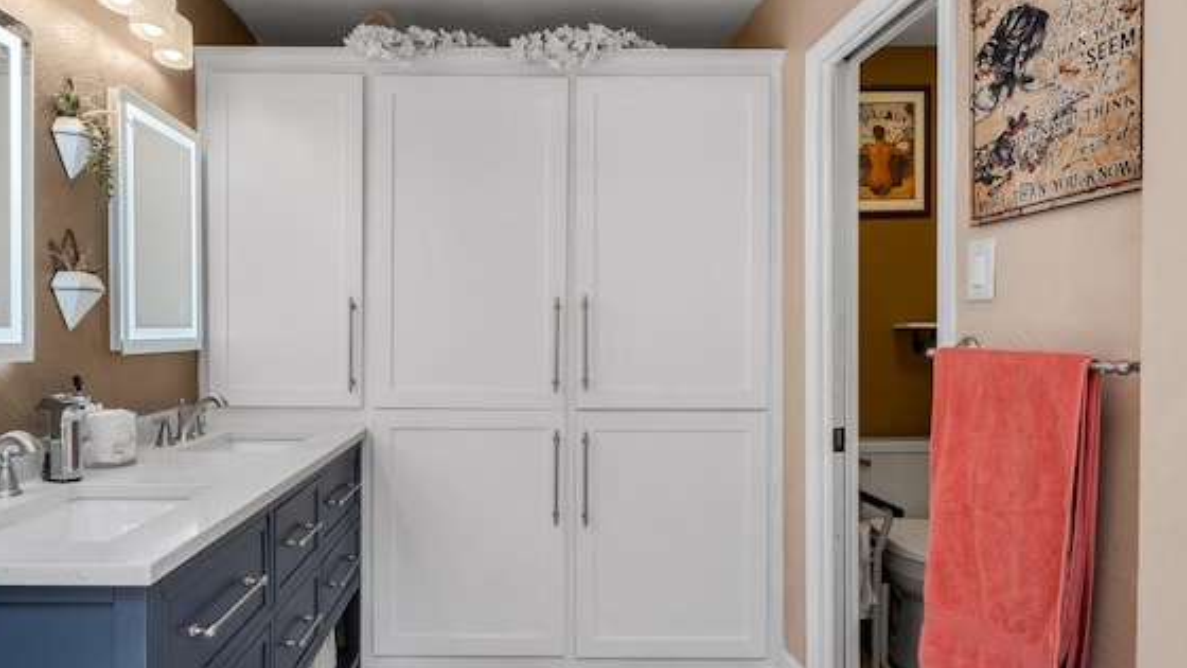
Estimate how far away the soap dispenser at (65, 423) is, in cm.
174.0
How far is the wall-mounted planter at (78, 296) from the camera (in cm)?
189.5
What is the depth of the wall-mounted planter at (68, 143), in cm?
187.6
